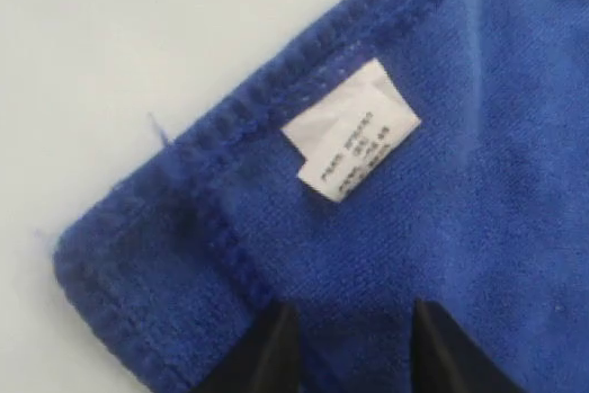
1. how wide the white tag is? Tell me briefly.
For the white tag, the width is 1.9cm.
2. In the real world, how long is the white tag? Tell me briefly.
Based on the photo, the length of the white tag is estimated at 2.9cm.
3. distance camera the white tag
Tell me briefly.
Looking through the camera, the white tag is about 11.7cm away.
